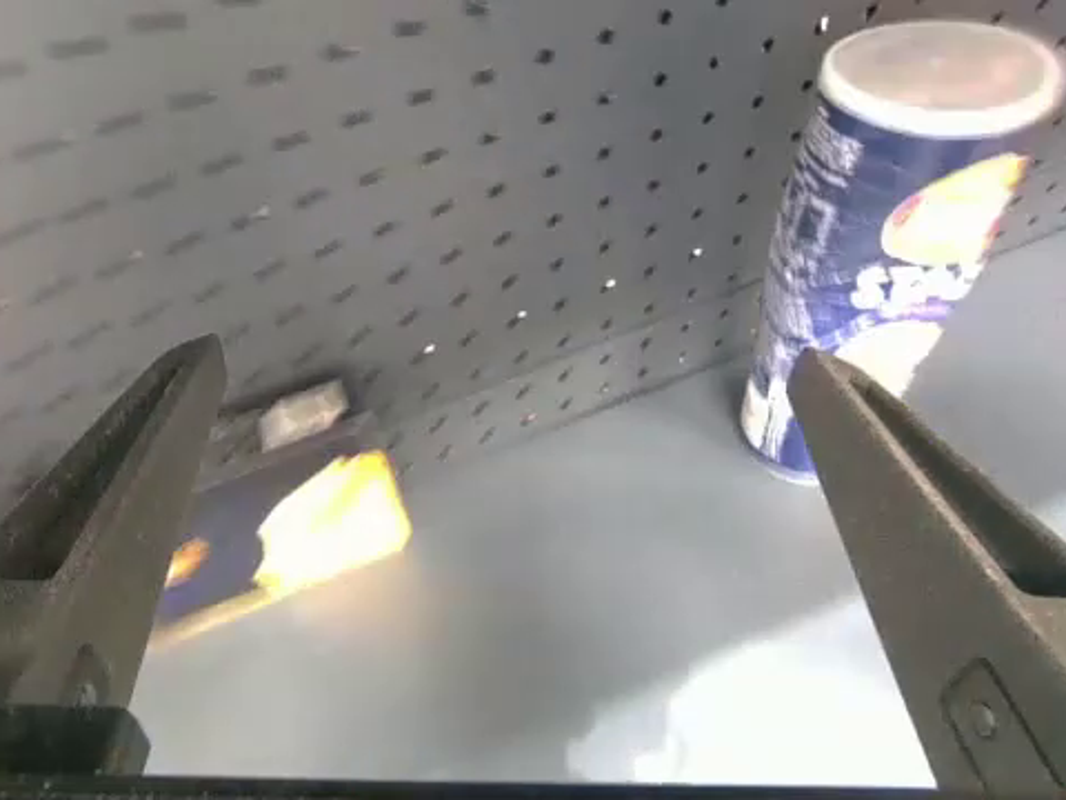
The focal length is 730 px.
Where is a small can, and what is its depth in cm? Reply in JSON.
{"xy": [940, 85], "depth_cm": 23.0}
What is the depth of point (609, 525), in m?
0.376
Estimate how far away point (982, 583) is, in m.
0.075
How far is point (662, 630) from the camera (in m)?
0.340
